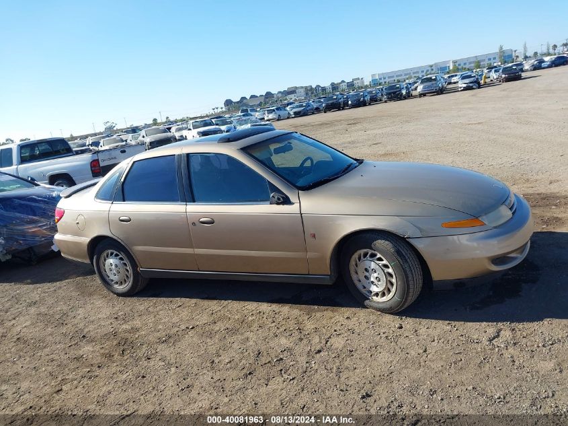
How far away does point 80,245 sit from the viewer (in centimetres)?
559

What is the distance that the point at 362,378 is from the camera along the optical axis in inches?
131

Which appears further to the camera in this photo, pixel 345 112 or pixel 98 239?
pixel 345 112

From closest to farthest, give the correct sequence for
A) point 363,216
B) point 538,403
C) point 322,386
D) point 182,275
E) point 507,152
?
point 538,403 → point 322,386 → point 363,216 → point 182,275 → point 507,152

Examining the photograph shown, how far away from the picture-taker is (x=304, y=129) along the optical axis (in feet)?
95.7

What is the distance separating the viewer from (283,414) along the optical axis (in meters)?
3.09

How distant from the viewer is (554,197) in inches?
264

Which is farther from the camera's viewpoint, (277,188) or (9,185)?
(9,185)

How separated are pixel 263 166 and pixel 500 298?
7.94ft

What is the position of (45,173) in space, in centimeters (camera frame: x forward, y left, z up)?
(1149, 586, 97)

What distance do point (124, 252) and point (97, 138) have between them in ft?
167

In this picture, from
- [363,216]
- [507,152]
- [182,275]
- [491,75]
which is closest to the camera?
[363,216]

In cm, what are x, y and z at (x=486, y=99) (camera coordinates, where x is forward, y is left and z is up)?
(2803, -1211, 676)

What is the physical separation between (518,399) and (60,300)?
5.09m

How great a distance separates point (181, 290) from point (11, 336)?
1815mm

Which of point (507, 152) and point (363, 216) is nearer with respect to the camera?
point (363, 216)

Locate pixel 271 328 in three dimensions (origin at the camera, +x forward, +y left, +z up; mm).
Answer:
(4258, 110, -1045)

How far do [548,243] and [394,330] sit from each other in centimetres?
228

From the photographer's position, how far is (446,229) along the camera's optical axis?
373cm

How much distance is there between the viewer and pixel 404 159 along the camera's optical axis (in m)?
11.5

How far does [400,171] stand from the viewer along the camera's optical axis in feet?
15.7

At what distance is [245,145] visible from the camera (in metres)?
4.73

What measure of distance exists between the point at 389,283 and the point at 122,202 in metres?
3.07
